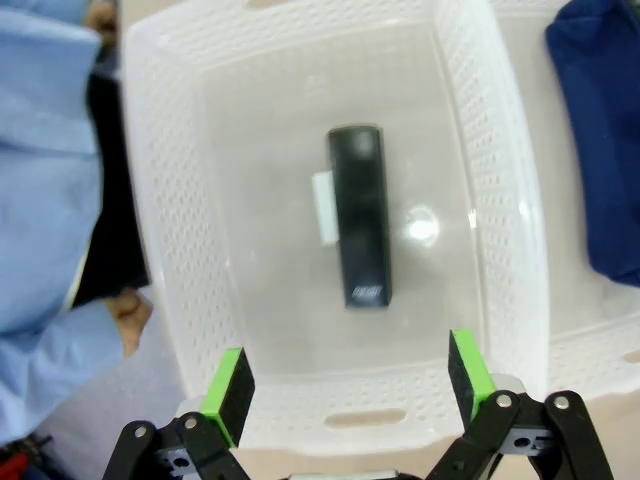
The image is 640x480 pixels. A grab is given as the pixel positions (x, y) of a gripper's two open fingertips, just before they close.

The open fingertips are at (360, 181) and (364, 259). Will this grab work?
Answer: No

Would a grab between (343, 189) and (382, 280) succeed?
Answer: No

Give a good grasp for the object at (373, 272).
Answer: [[323, 222], [401, 218]]

